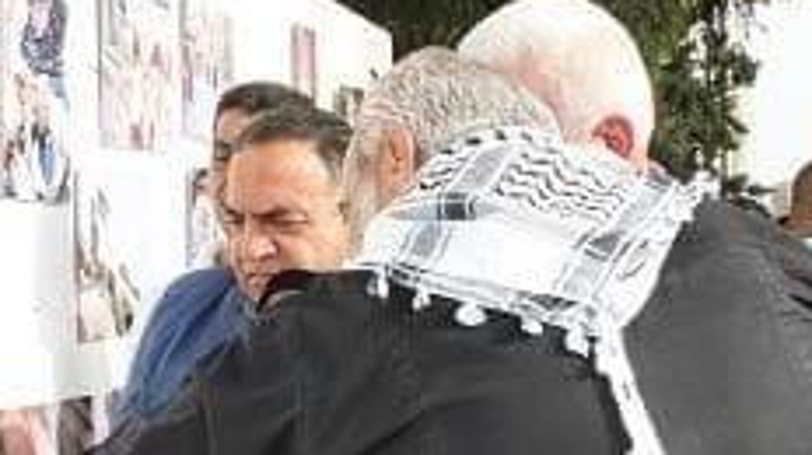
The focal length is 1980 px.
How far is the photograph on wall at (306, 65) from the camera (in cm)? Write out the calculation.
Edge pixels: (304, 24), (306, 96)
Physical span ≈ 26.0 cm
Apparent span = √((306 - 304)² + (96 - 24)²) = 72 px
Depth = focal length × physical span / apparent span = 1980 × 26.0 / 72 = 715.0 cm
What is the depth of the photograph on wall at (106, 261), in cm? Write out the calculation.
Edge pixels: (85, 175), (91, 342)
Physical span ≈ 36.4 cm
Apparent span = √((91 - 85)² + (342 - 175)²) = 167 px
Depth = focal length × physical span / apparent span = 1980 × 36.4 / 167 = 431.6 cm
